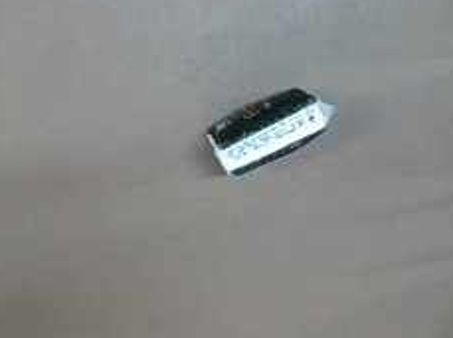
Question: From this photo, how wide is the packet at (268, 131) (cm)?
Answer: Approx. 4.0 centimetres.

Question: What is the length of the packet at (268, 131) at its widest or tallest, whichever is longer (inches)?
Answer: Approx. 3.2 inches.

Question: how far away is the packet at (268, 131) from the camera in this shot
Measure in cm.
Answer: Approx. 52.2 centimetres.

